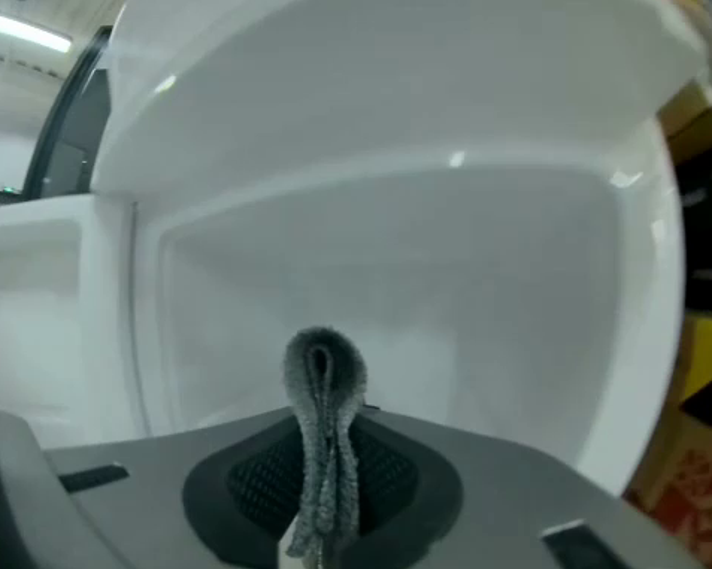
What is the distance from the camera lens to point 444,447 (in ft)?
0.222

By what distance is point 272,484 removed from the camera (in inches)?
2.45

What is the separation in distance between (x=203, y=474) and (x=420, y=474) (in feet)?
0.214

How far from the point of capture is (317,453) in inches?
3.12

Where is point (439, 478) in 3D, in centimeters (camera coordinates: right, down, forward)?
(2.7, 5.7, 5.3)

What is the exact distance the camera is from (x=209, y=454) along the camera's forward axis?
5.3 centimetres

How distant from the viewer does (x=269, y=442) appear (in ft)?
0.217

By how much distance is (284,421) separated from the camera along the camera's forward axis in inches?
3.24

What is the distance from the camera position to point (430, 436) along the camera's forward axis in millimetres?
74

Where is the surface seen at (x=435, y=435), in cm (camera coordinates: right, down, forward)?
(3.2, 5.7, 7.5)

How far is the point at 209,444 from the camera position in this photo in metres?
0.057

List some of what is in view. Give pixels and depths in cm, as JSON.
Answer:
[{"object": "folded grey cloth", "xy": [323, 430], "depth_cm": 8.5}]
